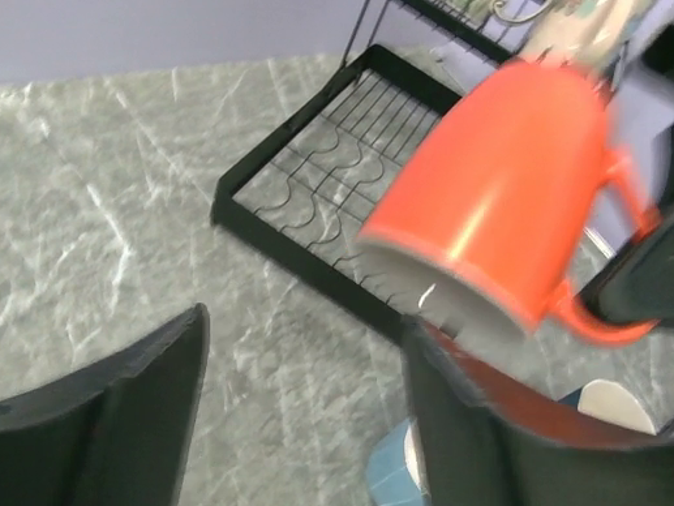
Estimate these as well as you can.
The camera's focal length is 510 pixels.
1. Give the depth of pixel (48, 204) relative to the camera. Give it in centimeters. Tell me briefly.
Somewhere near 51.5 centimetres.
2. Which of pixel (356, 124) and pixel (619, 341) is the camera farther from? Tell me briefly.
Pixel (356, 124).
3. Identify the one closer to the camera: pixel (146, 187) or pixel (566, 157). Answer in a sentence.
Pixel (566, 157) is closest.
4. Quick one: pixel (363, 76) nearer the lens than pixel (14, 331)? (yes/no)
No
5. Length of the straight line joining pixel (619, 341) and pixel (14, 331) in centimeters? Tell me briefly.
Straight line: 46.0 centimetres.
